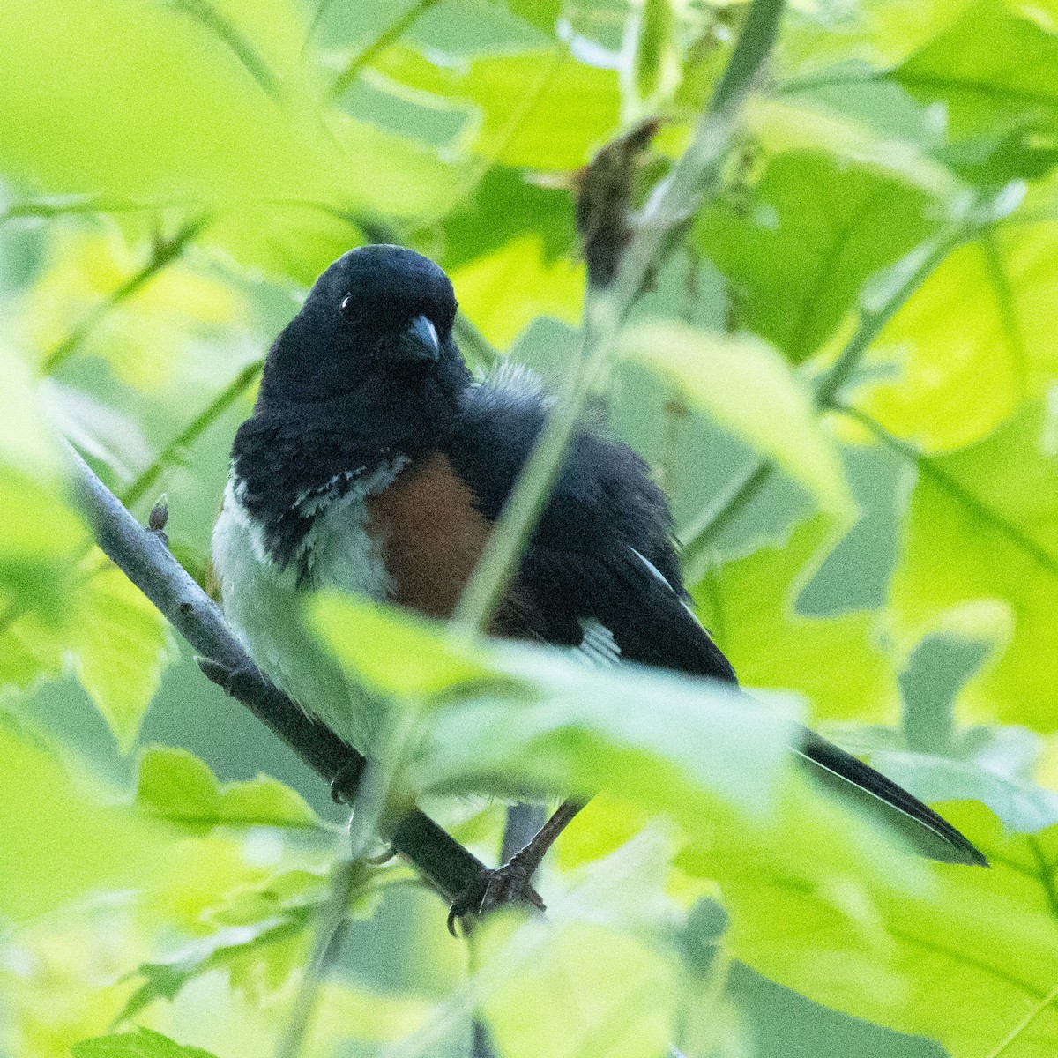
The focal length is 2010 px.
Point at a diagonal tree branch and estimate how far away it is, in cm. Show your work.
Pixel: (249, 679)
Endpoints: (69, 450), (462, 892)
Size in the image = sqrt((462 - 69)^2 + (892 - 450)^2) = 591 px
Physical size ≈ 10.5 cm
Depth = focal length * physical size / size in the image = 2010 * 10.5 / 591 = 35.7 cm
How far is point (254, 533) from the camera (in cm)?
41.5
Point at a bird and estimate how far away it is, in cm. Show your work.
Pixel: (434, 503)
Endpoints: (259, 392), (984, 858)
Size in the image = sqrt((984 - 259)^2 + (858 - 392)^2) = 862 px
Physical size ≈ 18.0 cm
Depth = focal length * physical size / size in the image = 2010 * 18.0 / 862 = 42.0 cm
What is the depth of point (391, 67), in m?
0.395
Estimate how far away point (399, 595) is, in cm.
39.8
